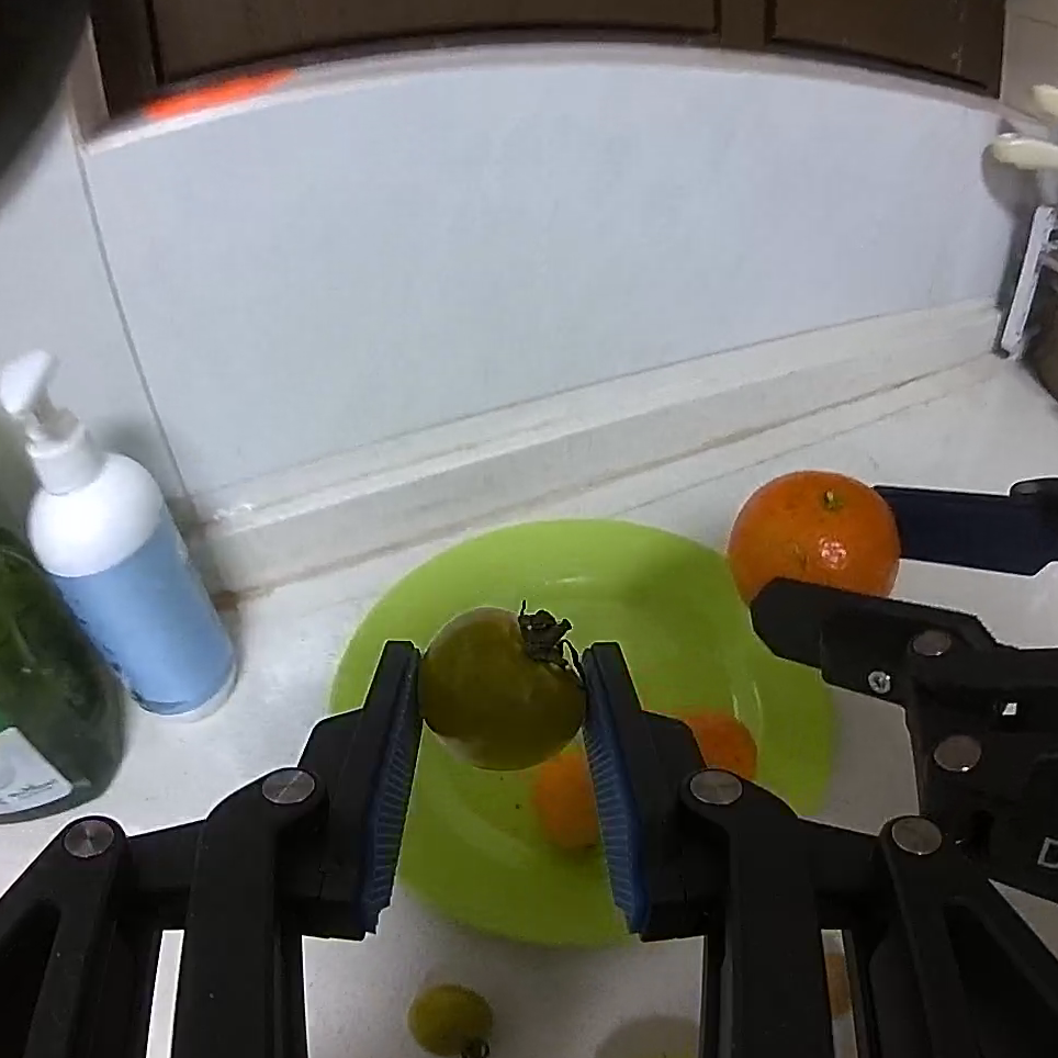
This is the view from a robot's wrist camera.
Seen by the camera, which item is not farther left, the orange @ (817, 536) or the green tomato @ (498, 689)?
the orange

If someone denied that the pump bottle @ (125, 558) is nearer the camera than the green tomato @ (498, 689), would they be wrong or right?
right

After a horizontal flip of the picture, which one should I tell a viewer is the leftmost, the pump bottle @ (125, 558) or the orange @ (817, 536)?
the orange

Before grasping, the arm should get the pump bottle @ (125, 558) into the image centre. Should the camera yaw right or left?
left

